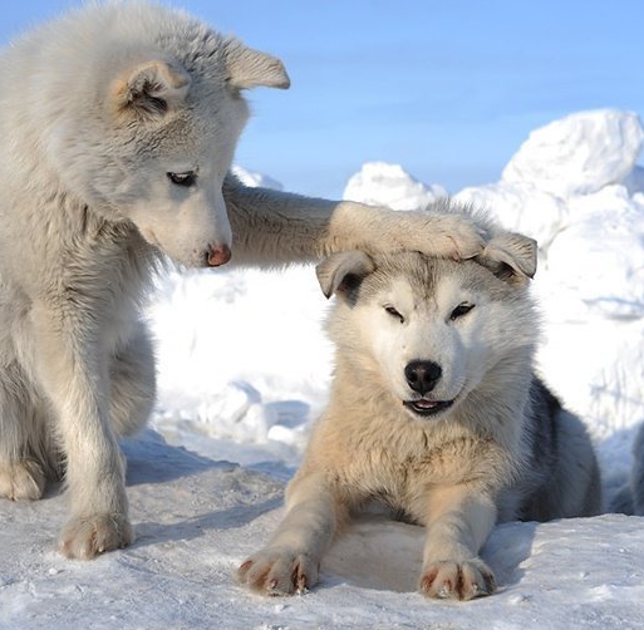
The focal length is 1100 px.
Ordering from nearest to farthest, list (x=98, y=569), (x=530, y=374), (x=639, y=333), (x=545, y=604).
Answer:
(x=545, y=604) < (x=98, y=569) < (x=530, y=374) < (x=639, y=333)

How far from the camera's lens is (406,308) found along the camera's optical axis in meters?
3.95

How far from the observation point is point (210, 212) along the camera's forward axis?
12.9 feet

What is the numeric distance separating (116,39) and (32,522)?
1.89 metres

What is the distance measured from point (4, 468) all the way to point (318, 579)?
1891mm

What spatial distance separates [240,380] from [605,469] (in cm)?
433

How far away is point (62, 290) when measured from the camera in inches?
160

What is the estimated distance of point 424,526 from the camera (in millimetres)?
4016

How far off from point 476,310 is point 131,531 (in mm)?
1479

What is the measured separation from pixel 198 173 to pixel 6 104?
83cm

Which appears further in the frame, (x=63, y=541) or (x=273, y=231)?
(x=273, y=231)

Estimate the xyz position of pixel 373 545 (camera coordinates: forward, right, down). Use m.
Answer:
(3.89, 0.18, 0.82)

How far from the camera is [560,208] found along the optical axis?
1282 cm

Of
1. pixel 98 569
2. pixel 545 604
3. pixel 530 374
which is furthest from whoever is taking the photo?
pixel 530 374

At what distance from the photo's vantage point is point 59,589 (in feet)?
10.9

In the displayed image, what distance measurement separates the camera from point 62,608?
3139 mm

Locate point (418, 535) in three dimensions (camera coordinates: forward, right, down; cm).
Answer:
(390, 34, 78)

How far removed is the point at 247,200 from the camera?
4463 mm

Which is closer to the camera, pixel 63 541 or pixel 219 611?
pixel 219 611

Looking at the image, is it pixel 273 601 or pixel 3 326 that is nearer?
pixel 273 601

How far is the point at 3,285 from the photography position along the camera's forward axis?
4.24 meters

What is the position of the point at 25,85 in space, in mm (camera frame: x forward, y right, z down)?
(4092, -1105, -854)

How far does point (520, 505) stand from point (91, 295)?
1858 mm
